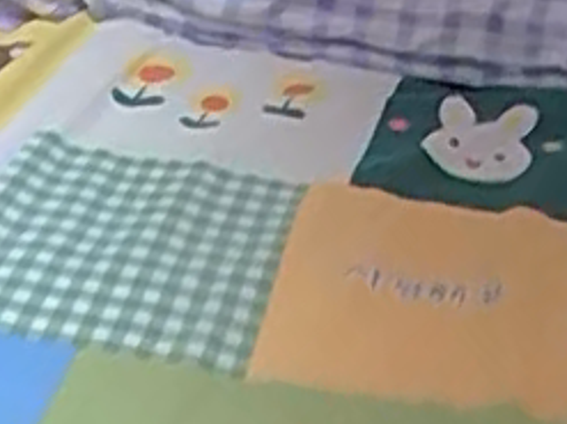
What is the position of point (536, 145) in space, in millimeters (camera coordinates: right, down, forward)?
(178, -47, 926)

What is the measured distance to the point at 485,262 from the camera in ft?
2.66

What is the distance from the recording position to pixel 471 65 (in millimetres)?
988

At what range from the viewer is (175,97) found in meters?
0.96

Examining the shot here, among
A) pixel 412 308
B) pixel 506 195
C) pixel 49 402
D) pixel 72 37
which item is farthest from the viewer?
pixel 72 37

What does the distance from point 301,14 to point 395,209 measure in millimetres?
228

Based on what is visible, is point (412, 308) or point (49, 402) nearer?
point (49, 402)

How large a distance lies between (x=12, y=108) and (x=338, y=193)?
0.24 m

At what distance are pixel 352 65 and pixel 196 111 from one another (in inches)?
5.20

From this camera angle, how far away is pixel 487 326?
0.78 meters

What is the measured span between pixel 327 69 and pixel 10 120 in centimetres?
24.8

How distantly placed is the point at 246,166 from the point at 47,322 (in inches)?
8.06

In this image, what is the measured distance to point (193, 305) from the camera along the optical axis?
77.8cm

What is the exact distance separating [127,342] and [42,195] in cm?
15.9

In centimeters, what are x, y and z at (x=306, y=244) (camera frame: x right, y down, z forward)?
(1.5, 2.1, 84.8)

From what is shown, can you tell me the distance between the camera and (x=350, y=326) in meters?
0.82

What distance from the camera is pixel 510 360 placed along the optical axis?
2.501 ft

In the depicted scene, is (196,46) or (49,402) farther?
(196,46)

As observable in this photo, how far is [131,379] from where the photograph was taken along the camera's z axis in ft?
2.38

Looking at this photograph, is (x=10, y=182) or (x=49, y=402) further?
(x=10, y=182)

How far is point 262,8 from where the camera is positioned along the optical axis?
1007mm

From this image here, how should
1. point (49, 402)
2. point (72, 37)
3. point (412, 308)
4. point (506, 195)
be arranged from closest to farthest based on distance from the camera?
point (49, 402) < point (412, 308) < point (506, 195) < point (72, 37)

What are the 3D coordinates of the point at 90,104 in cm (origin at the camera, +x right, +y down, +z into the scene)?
(-14.0, -7.8, 95.5)
